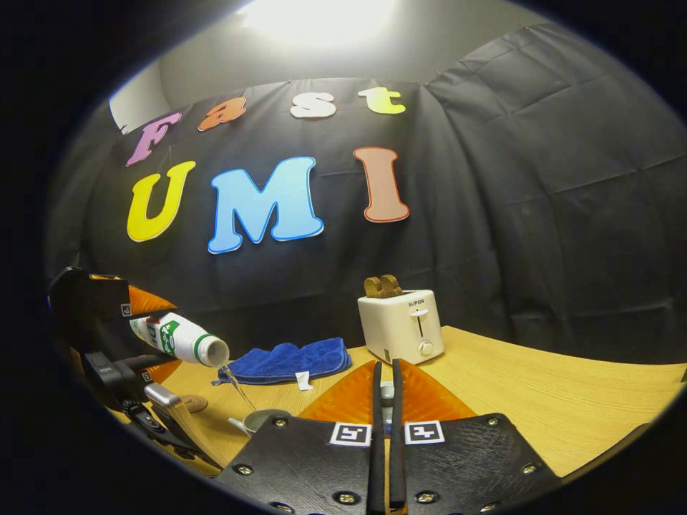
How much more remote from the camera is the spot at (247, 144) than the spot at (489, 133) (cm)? 19.8
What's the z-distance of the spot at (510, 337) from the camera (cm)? 41.5
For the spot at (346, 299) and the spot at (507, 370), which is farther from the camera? spot at (346, 299)
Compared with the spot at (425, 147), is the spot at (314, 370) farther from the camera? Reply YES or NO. NO
